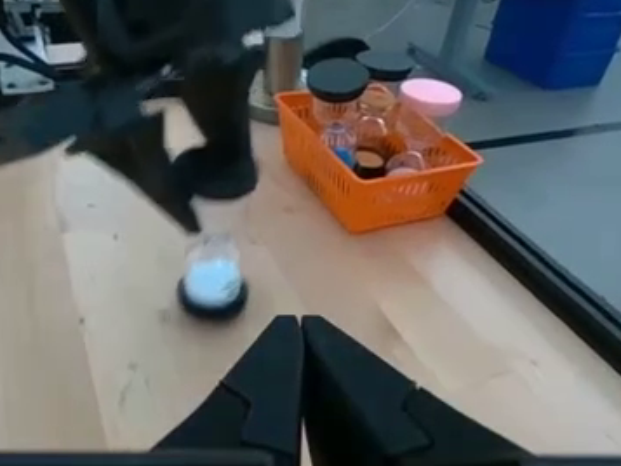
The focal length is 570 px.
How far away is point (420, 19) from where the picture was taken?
11.940 feet

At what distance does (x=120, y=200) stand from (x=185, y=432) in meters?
0.403

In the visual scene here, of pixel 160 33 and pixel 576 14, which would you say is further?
pixel 576 14

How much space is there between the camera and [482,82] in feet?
9.819

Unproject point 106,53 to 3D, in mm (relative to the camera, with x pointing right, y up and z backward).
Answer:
(-95, 84, -253)

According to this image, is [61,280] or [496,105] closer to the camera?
[61,280]

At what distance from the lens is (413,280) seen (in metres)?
0.409

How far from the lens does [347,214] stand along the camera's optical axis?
434 mm

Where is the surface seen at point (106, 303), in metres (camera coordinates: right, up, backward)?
(-0.131, -0.045, -0.348)

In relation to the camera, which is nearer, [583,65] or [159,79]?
[159,79]

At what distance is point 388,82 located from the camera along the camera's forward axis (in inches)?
18.38

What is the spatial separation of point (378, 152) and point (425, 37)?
3139 mm

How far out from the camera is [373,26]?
343.0cm

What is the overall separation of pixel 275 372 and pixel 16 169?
454 millimetres

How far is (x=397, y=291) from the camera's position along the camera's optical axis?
15.66 inches

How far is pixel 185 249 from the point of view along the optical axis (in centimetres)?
40.1

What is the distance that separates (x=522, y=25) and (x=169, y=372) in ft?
10.560
